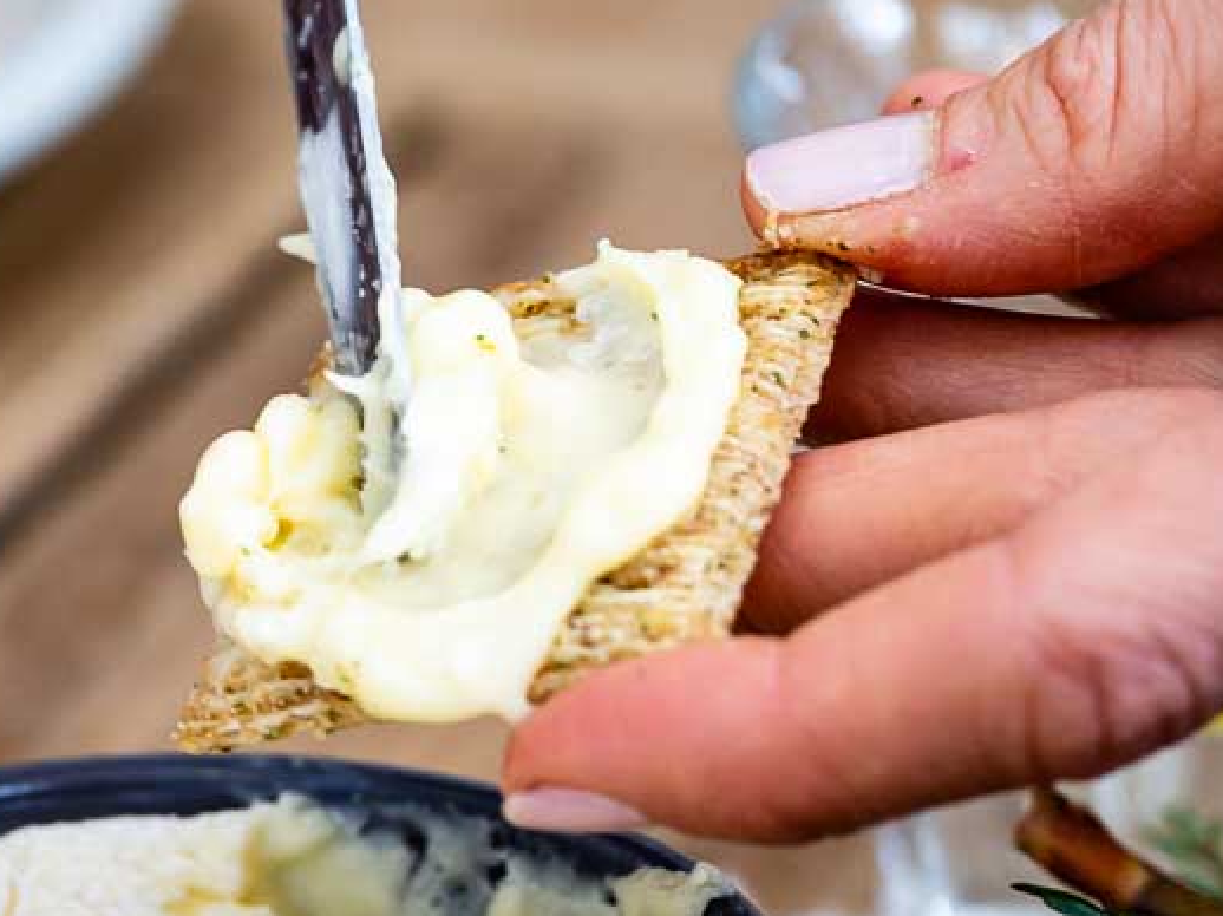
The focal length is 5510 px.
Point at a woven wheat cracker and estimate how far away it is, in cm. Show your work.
Position in the image: (657, 570)
Edges: (185, 747), (848, 293)
Size in pixels = sqrt((848 - 185)^2 + (747 - 293)^2) = 804 px
Physical size: about 6.6 cm
Distance = focal length * physical size / size in pixels = 5510 * 6.6 / 804 = 45.2 cm
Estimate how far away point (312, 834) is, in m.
0.480
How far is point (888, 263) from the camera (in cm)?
47.7
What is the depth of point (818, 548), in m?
0.449
